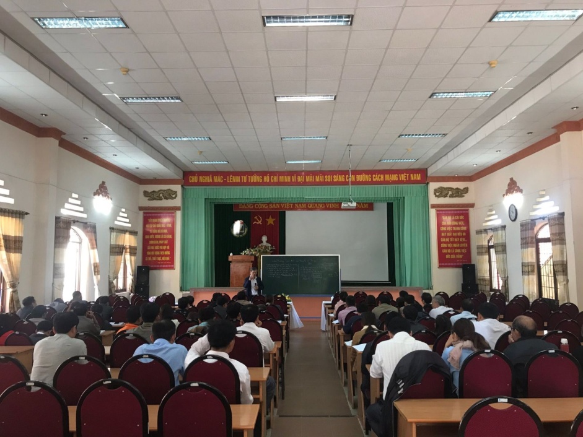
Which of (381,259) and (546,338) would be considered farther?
(381,259)

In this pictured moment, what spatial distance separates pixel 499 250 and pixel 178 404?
10789 millimetres

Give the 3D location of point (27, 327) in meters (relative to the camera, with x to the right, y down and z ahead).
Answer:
(-3.18, 1.32, 5.41)

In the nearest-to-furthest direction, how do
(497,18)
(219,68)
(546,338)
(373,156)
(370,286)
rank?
(546,338) < (497,18) < (219,68) < (373,156) < (370,286)

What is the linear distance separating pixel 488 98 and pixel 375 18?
3508 millimetres

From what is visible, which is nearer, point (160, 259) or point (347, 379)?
point (347, 379)

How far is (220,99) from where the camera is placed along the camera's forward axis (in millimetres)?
7382

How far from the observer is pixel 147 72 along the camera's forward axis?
20.7ft

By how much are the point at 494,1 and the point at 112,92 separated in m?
5.51

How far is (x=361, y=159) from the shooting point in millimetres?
11978

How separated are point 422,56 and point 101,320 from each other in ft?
18.6

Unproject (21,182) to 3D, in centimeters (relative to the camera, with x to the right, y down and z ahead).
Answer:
(-474, -64, 789)

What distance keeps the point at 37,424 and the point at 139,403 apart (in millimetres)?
543

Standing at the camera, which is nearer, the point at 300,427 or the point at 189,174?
the point at 300,427

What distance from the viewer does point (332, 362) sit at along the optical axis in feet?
23.0

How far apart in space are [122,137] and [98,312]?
12.6 feet

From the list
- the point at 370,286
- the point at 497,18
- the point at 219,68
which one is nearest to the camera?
the point at 497,18

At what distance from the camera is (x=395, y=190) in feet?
44.2

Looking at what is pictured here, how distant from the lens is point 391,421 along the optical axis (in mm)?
2787

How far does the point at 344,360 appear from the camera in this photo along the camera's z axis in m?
6.11

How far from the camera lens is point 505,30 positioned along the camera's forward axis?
17.1 ft

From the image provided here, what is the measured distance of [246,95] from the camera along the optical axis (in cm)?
721

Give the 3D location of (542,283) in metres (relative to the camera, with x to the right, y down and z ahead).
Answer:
(5.44, 1.42, 9.74)
